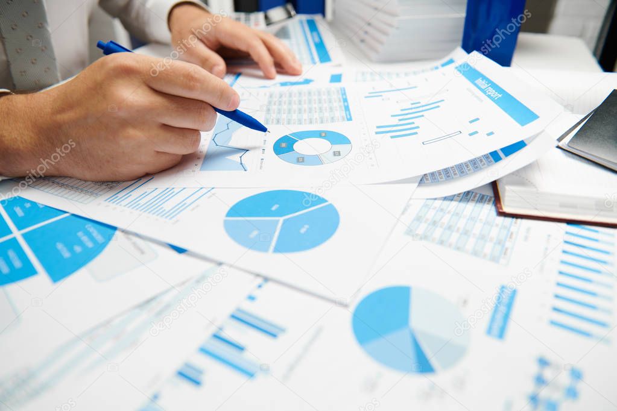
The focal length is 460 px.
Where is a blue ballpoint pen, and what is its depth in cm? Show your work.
Pixel: (230, 115)
Endpoints: (99, 40), (265, 131)
Span in pixels = sqrt((265 - 99)^2 + (131 - 40)^2) = 189 px
True span: about 12.9 cm
Depth = focal length * true span / span in pixels = 460 * 12.9 / 189 = 31.4 cm
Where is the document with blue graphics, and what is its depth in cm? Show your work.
Pixel: (367, 127)
Endpoints: (157, 176), (555, 102)
Span in pixels = sqrt((555 - 157)^2 + (176 - 102)^2) = 405 px
True span: about 27.1 cm
Depth = focal length * true span / span in pixels = 460 * 27.1 / 405 = 30.8 cm
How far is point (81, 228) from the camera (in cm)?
25.1
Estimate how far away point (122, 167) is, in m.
0.287
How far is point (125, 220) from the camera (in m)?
0.253
